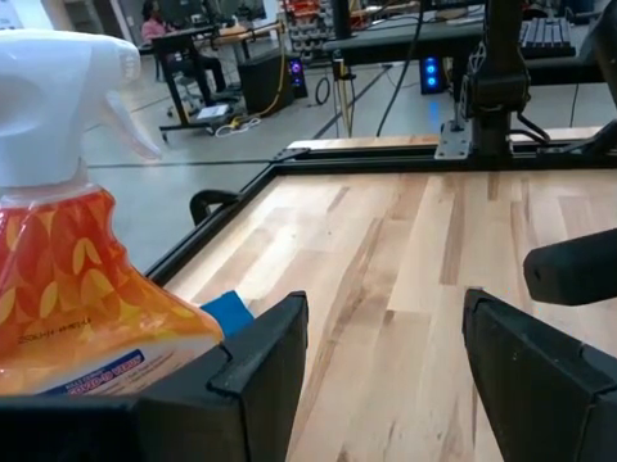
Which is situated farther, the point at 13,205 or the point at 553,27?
the point at 553,27

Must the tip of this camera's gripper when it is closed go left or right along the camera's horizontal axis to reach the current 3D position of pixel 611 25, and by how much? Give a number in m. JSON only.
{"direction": "right", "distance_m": 0.123}

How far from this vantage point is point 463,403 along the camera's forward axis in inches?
11.34

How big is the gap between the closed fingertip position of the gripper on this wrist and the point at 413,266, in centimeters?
34.8

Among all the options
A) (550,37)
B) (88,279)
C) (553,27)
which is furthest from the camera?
(553,27)

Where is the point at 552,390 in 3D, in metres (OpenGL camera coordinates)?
(0.039, -0.026, -0.063)

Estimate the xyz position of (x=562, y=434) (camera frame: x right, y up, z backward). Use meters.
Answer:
(0.040, -0.032, -0.060)

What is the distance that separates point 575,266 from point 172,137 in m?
4.857

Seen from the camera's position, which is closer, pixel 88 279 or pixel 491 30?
pixel 88 279

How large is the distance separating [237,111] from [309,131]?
1.277 metres

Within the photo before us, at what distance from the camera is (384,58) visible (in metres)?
1.087

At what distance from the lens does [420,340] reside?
0.349 meters

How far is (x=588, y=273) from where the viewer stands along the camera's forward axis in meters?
0.160

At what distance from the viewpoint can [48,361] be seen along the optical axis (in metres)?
0.171

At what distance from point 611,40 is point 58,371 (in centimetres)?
28.3

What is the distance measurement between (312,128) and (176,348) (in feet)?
12.998

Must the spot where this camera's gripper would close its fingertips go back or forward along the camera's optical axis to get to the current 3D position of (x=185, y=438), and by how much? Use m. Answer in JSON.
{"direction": "back", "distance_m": 0.062}

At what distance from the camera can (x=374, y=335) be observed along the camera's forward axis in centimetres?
36.6

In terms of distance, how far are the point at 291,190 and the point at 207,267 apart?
0.693ft

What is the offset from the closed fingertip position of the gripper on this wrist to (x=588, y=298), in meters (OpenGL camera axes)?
(0.096, -0.008, -0.054)

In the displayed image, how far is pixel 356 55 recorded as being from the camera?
1127 mm

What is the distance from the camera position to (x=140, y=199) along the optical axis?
3.253 metres

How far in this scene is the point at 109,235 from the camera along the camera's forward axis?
7.64 inches

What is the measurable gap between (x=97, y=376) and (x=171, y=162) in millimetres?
3958

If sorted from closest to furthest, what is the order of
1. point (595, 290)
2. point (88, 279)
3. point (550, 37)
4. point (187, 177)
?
1. point (595, 290)
2. point (88, 279)
3. point (550, 37)
4. point (187, 177)

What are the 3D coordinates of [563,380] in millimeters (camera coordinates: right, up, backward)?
(39, -23, -60)

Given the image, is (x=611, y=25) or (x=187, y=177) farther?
(x=187, y=177)
